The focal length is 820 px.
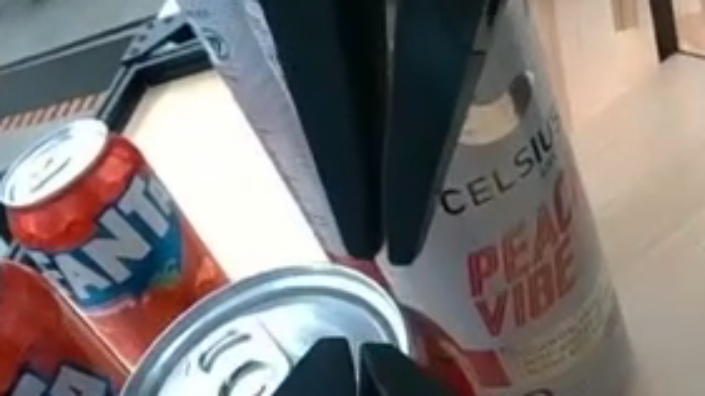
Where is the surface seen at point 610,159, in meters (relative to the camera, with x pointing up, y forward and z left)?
(0.015, 0.323, -0.098)

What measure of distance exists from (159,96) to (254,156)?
0.16 m

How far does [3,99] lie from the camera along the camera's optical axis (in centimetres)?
322.1

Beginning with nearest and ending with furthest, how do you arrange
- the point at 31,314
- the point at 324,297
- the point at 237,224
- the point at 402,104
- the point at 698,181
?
the point at 402,104
the point at 324,297
the point at 31,314
the point at 698,181
the point at 237,224

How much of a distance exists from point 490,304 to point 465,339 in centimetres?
1.5

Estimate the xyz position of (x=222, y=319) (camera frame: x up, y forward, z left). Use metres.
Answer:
(-0.022, 0.145, 0.024)

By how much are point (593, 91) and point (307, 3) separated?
1.113 feet

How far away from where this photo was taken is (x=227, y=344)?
14.0 centimetres

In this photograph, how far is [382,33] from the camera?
12.8cm

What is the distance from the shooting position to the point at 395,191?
12.4cm

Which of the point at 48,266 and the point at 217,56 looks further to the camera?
the point at 48,266

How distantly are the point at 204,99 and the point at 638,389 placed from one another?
42.4cm

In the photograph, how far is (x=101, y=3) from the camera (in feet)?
11.67

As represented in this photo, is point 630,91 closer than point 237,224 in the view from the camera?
Yes

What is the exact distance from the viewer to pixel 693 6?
453mm

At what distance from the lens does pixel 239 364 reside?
0.447 feet

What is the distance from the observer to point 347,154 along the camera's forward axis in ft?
0.40

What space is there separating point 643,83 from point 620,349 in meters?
0.15

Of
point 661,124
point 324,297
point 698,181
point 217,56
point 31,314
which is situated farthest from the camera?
point 661,124

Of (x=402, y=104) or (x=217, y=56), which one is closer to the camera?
(x=402, y=104)

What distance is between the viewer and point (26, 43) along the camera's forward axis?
359.2cm

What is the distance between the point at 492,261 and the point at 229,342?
0.262 feet

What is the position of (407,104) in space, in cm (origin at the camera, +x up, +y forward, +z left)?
(1.3, 11.8, -0.7)
